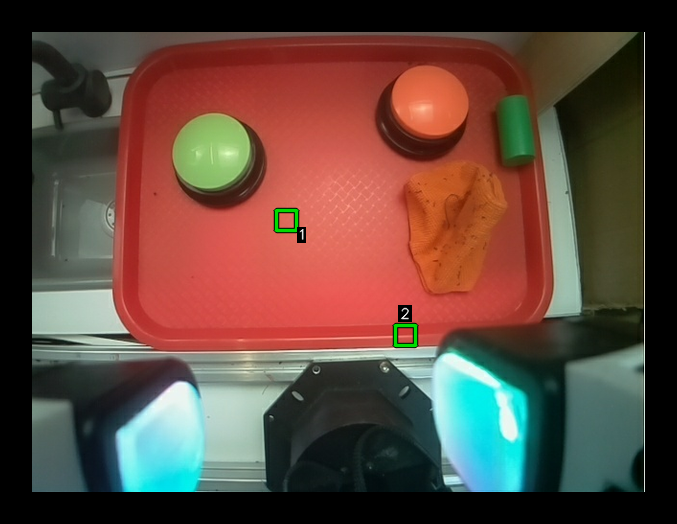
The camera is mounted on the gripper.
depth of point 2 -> about 29.3 cm
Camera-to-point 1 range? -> about 31.3 cm
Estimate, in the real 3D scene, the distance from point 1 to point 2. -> about 15.8 cm
